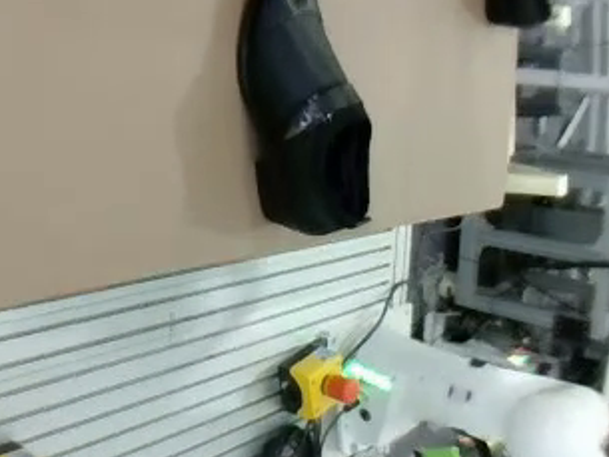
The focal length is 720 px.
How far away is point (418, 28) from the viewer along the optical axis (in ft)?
2.953

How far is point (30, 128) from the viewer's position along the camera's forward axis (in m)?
0.505

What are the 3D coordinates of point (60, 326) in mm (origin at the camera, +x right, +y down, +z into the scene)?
(-250, 100, 715)

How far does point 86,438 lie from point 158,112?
1.283ft

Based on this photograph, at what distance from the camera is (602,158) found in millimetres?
2840

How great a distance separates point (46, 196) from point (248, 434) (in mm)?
573

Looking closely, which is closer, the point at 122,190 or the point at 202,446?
the point at 122,190

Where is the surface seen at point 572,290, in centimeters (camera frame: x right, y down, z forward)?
(110.7, 23.9, 286.1)

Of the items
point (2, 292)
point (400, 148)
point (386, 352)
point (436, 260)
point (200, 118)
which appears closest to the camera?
point (2, 292)

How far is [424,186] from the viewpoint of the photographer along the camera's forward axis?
974 millimetres

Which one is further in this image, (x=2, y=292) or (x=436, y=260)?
(x=436, y=260)

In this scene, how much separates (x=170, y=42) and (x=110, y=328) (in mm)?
333

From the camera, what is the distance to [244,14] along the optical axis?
660mm

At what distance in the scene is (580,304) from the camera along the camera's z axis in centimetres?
280.5

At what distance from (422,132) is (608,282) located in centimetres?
179.5

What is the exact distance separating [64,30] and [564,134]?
346.9 centimetres

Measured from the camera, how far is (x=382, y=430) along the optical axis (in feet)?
3.670

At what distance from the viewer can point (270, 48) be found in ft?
2.117

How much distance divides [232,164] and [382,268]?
553mm

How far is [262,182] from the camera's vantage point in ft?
2.294

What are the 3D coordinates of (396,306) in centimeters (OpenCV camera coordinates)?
(15.9, 13.2, 123.8)

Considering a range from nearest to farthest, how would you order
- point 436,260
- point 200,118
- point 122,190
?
1. point 122,190
2. point 200,118
3. point 436,260

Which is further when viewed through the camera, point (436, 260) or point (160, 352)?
point (436, 260)
